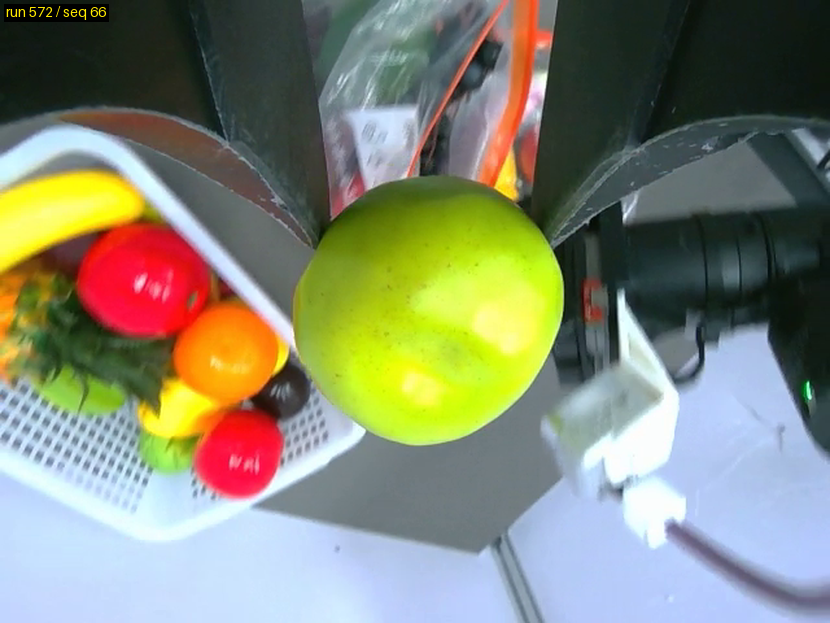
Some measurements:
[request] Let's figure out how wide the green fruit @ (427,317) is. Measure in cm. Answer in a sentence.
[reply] The span of the green fruit @ (427,317) from edge to edge is 6.4cm.
